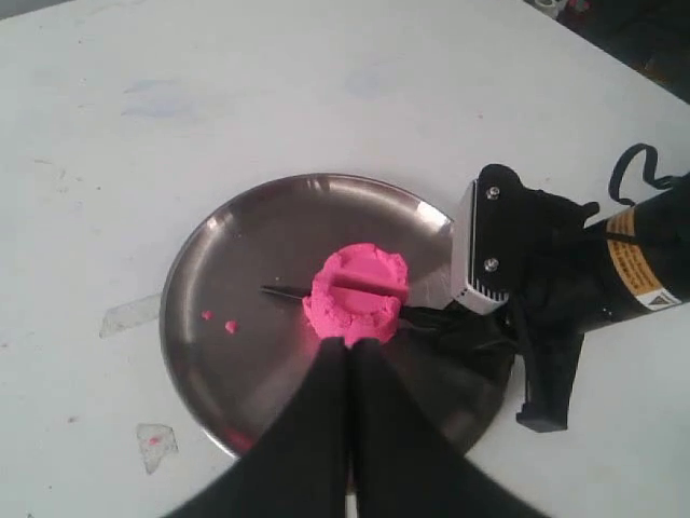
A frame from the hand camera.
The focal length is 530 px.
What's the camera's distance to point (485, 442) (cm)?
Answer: Around 36.4 cm
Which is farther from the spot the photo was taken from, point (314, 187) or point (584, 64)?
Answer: Point (584, 64)
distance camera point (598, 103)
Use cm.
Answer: Around 64.3 cm
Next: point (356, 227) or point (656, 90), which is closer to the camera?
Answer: Point (356, 227)
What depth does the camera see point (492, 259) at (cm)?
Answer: Around 28.4 cm
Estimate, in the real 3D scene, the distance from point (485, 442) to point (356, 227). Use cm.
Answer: Around 19.5 cm
